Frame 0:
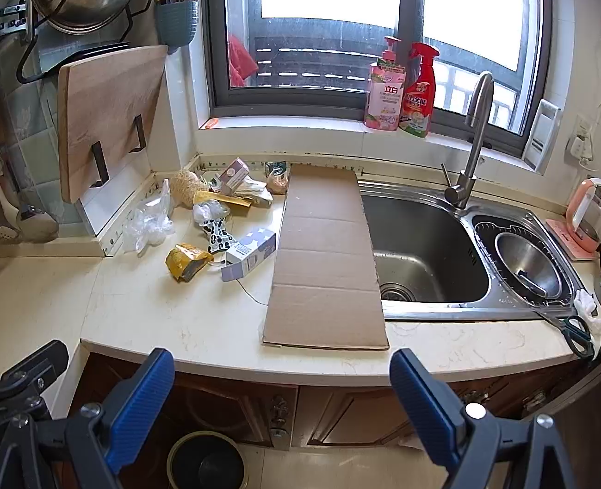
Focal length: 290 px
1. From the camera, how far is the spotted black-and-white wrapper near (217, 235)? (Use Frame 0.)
46.8 centimeters, roughly.
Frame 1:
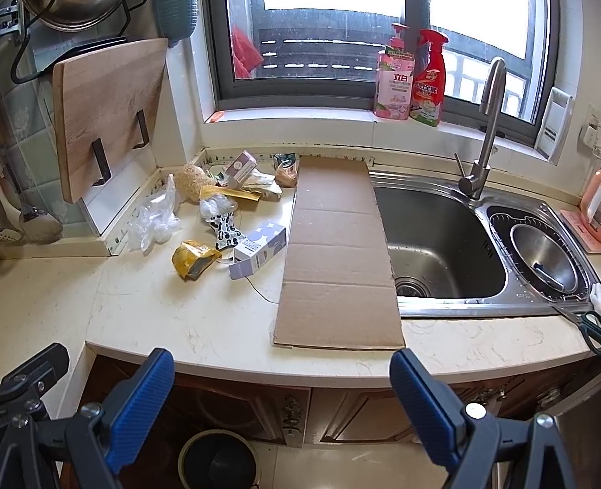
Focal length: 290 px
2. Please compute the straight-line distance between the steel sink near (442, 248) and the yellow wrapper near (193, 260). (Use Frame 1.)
Around 60.1 centimeters, point to point.
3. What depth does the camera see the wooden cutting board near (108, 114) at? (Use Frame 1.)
33.5 centimeters, roughly.
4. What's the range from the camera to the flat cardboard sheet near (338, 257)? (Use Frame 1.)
Its depth is about 42.3 centimeters.
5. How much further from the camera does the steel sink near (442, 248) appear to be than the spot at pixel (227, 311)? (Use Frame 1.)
by 31.7 centimeters
